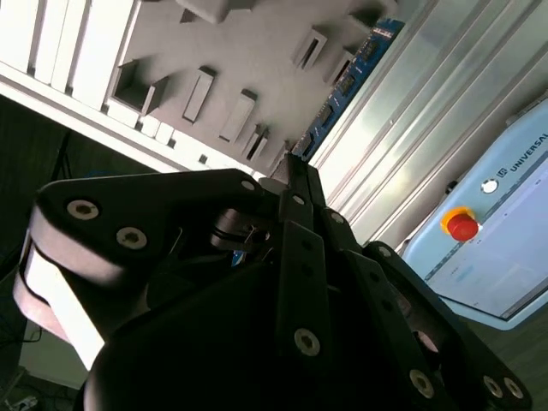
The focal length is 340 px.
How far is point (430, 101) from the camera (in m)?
0.352
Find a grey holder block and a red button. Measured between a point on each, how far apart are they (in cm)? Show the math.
Grey holder block: at (138, 96), depth ≈ 34.1 cm
Red button: at (463, 227), depth ≈ 35.6 cm
Gap in the image plane ≈ 36.3 cm
Depth gap = 35.6 - 34.1 = 1.5 cm
Distance = √(gap in the image plane² + depth gap²) = √(36.3² + 1.5²) = 36.3 cm
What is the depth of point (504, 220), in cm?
38.1
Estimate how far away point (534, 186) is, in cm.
35.8
